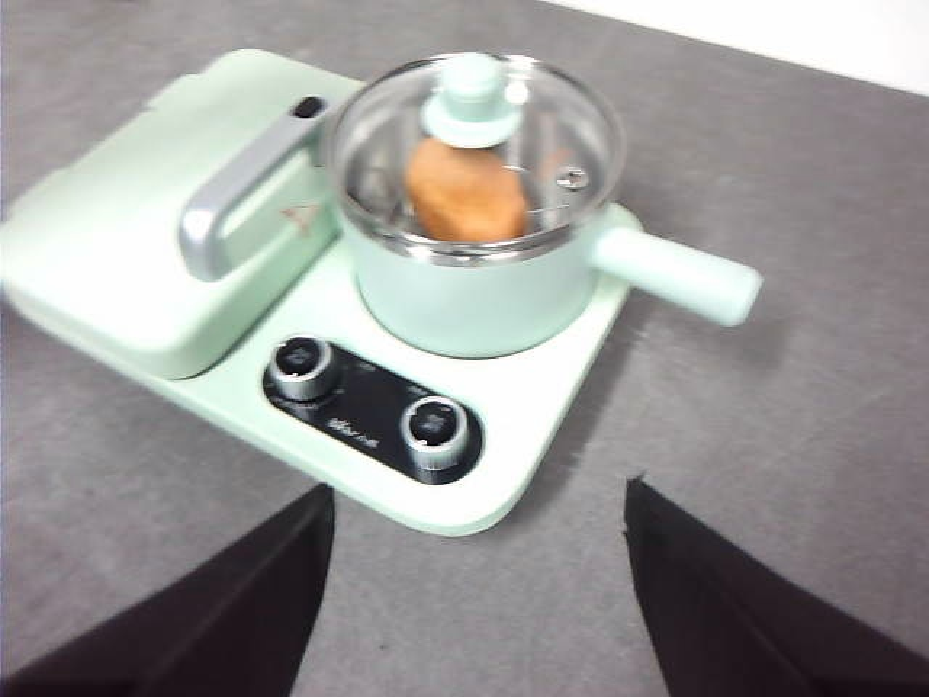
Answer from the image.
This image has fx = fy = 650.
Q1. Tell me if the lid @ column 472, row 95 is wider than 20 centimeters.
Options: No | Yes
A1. No

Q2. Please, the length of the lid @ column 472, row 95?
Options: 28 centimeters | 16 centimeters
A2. 16 centimeters

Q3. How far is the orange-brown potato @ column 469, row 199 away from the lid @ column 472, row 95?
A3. 5 centimeters

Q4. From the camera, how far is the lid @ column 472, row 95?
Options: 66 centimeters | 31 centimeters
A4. 31 centimeters

